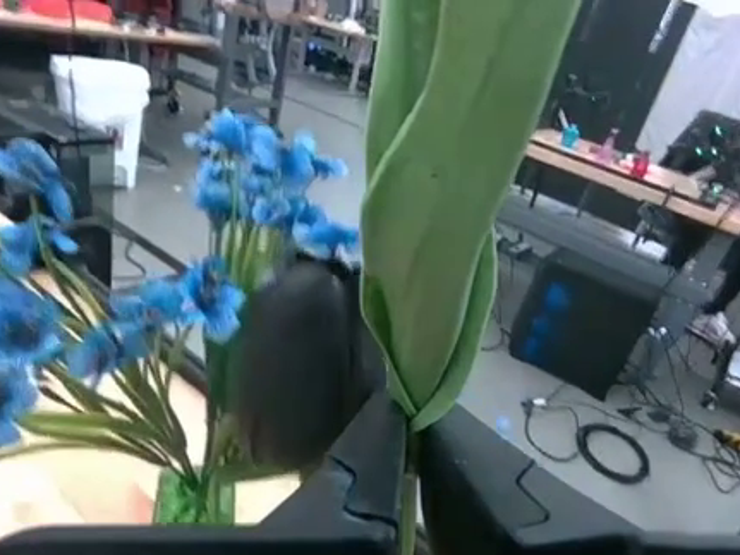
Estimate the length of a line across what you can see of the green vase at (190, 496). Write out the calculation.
Physical size ≈ 5.0 cm
Opposite edges: (157, 496), (234, 498)
Apparent size = √((234 - 157)² + (498 - 496)²) = 77 px
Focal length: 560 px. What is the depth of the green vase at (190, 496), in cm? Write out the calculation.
Distance from the camera = focal length × physical size / apparent size = 560 × 5.0 / 77 = 36.4 cm
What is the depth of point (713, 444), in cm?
224.1
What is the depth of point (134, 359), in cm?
25.3
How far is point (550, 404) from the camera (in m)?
2.214
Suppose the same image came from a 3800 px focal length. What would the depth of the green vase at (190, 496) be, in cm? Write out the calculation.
Distance from the camera = focal length × physical size / apparent size = 3800 × 5.0 / 77 = 246.8 cm
